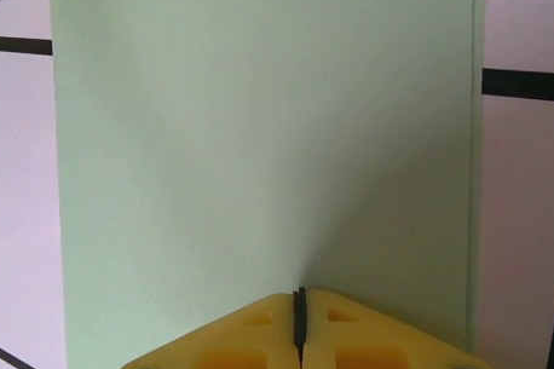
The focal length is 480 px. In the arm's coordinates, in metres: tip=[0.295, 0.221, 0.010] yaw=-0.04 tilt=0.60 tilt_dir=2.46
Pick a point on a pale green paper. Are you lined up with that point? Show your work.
Pale green paper: at (269, 17)
Going straight down, the gripper lands at: (307, 315)
Error right in the picture ≈ -0.005 m
Error up in the picture ≈ 0.058 m
Picture right, in the arm's axes = (cos(yaw), sin(yaw)) = (cos(-0.04), sin(-0.04)) = (0.999, -0.040)
Picture up, in the arm's axes = (-sin(yaw), cos(yaw)) = (0.040, 0.999)
Move = error right * picture right + error up * picture up = -0.005 * (0.999, -0.040) + 0.058 * (0.040, 0.999) = (-0.003, 0.058) m
Goal = tip + move = (0.295, 0.221) + (-0.003, 0.058) = (0.292, 0.279) m
Length of the move = sqrt((-0.003)^2 + 0.058^2) = 0.058 m
Lined up (within 0.02 m)? 0.058 >= 0.02, so no
